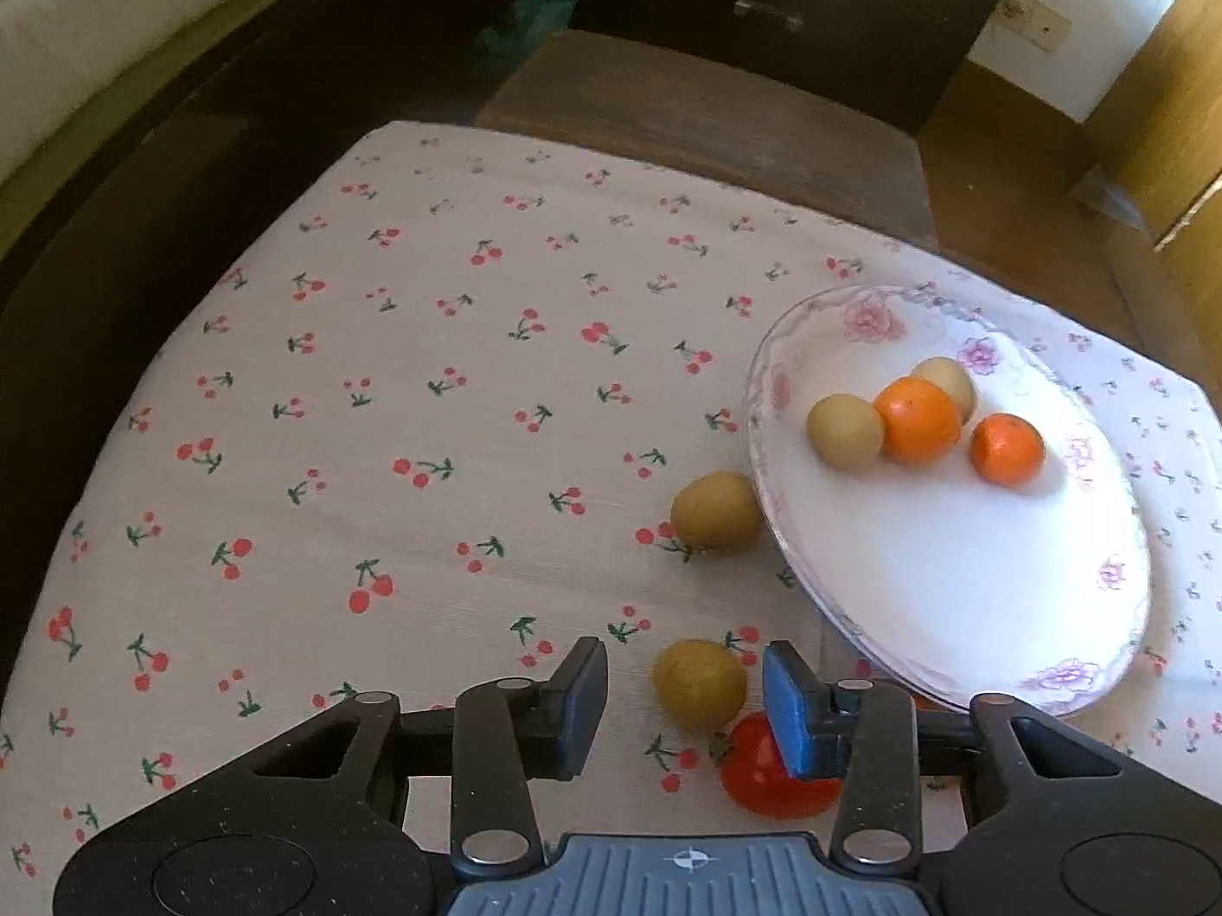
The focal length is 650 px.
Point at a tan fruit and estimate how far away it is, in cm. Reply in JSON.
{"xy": [698, 685], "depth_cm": 16.6}
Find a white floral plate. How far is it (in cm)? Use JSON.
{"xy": [950, 579], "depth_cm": 22.3}
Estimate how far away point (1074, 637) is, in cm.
21.3
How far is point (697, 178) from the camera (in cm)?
30.8
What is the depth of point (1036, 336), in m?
0.322
